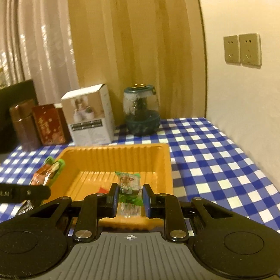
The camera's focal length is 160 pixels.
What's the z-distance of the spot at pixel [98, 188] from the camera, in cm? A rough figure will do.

35

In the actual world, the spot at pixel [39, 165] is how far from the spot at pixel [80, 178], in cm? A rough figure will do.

19

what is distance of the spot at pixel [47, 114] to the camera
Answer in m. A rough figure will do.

0.51

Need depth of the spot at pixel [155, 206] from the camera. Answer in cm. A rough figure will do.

9

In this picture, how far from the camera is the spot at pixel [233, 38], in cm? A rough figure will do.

35

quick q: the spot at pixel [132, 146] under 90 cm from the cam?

Yep

